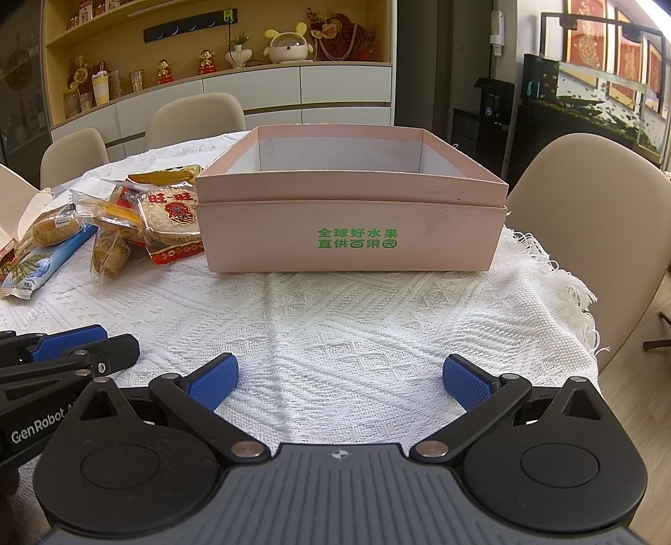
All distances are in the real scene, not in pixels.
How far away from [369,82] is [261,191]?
129.9 centimetres

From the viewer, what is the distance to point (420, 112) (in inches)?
101.60

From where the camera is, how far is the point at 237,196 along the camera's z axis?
0.558 feet

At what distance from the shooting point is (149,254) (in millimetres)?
215

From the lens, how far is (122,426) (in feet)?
0.174

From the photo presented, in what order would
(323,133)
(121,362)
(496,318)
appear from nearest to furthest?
(121,362) < (496,318) < (323,133)

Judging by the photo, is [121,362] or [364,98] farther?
[364,98]

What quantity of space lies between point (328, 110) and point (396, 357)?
1.302m

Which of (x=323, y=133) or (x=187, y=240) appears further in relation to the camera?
(x=323, y=133)

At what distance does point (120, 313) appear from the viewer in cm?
17.6

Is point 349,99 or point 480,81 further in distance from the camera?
point 480,81

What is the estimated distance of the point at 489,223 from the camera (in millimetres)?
190

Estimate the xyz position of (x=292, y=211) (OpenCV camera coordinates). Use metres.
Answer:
(-0.030, -0.044, 0.179)

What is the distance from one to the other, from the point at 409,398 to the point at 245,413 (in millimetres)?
85

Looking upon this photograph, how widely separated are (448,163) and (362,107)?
1.172 m

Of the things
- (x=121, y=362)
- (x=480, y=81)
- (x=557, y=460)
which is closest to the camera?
(x=557, y=460)

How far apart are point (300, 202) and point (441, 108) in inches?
115.88

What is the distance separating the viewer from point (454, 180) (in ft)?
0.563

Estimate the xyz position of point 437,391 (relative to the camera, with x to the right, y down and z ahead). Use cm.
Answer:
(5.2, 5.8, 15.8)

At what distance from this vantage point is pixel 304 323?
19.0 cm

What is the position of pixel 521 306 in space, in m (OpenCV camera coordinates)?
(0.133, 0.016, 0.206)

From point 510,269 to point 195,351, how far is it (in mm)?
246

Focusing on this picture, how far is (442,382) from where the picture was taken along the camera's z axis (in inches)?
6.41
